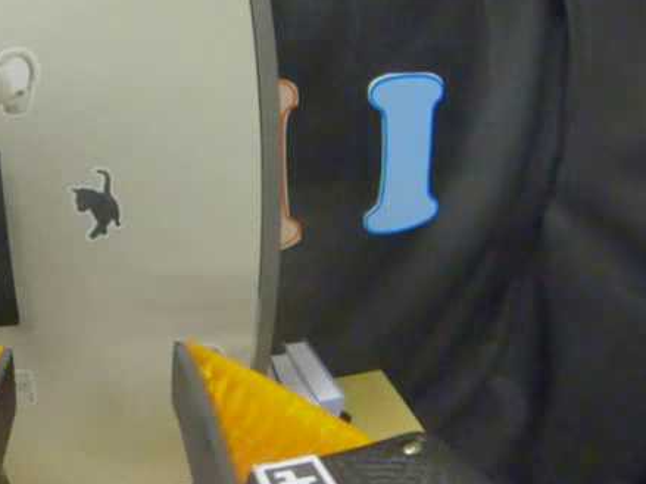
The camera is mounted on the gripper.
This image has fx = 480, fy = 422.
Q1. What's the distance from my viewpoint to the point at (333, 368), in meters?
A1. Approximately 1.005 m.

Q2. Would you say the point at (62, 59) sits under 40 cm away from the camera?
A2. yes

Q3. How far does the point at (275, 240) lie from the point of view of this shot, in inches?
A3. That's 16.8 in.

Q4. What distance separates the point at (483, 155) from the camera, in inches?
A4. Its depth is about 34.5 in.

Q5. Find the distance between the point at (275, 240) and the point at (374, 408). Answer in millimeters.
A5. Just about 675 mm.

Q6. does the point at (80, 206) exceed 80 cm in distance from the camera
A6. no

